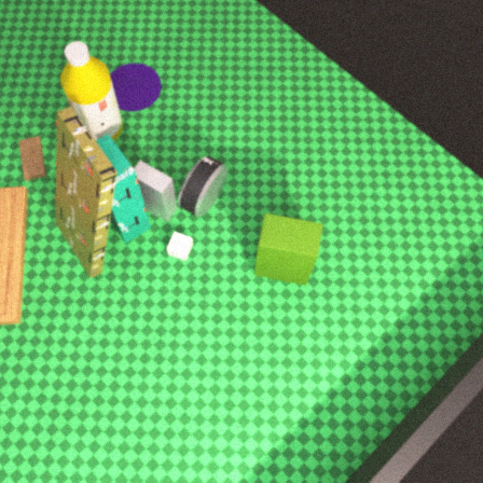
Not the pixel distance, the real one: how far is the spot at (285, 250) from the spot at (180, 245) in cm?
17.0 centimeters.
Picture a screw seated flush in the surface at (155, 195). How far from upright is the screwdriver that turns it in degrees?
89 degrees.
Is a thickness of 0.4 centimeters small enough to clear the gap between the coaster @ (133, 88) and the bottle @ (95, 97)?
Yes.
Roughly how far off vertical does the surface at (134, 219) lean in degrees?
0 degrees.
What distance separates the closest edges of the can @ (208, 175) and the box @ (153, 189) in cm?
0.8 centimeters.
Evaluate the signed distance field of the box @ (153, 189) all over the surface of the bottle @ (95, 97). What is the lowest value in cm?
10.7 centimeters.
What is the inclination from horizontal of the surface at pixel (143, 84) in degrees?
0 degrees.
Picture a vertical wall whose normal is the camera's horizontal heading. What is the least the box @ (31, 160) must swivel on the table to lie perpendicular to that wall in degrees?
19 degrees.
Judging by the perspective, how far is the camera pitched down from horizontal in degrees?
69 degrees.
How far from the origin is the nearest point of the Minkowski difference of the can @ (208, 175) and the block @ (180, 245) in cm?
3.1 centimeters.
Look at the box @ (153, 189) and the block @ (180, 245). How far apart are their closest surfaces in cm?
2.8 centimeters.
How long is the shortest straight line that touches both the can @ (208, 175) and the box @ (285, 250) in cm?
9.1 centimeters.
